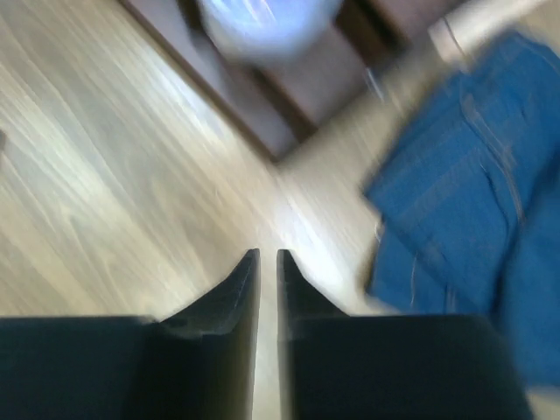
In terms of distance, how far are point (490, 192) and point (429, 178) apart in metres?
0.058

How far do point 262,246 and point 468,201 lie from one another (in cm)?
17.8

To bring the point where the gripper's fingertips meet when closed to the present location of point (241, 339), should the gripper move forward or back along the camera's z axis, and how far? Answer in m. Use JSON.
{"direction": "back", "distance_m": 0.053}

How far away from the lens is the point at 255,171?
0.278 metres

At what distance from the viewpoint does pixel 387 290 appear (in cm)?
28.6

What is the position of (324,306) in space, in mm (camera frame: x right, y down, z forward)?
(10, 24, 86)

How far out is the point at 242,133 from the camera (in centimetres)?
27.3

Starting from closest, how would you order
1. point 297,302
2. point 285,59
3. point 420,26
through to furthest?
point 297,302, point 420,26, point 285,59

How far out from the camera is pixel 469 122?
269 mm

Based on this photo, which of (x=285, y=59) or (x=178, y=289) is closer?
(x=285, y=59)

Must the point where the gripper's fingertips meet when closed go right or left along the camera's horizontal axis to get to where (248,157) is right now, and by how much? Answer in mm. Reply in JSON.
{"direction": "left", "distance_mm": 21}

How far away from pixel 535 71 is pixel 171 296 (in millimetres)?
361

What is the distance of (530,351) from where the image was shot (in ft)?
0.931

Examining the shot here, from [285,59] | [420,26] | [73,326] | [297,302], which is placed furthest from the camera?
[285,59]

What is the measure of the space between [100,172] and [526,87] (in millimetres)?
360

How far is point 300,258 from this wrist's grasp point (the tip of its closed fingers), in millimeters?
145

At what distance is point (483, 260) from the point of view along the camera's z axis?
30.0 cm

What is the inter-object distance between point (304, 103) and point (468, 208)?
184 millimetres

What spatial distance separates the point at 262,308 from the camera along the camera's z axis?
11.41 inches

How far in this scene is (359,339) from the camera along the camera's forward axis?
0.033m

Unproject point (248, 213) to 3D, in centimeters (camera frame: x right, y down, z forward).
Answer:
(-2.7, 0.1, 28.0)

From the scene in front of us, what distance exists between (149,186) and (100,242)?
0.058 metres

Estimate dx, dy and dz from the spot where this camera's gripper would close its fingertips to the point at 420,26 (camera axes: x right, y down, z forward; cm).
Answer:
(6.9, -10.4, 0.5)

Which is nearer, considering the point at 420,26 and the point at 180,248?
the point at 420,26

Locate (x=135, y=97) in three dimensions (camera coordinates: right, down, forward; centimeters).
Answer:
(-11.1, -8.6, 25.8)

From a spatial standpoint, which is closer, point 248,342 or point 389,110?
point 248,342

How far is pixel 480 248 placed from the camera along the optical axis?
29.7 centimetres
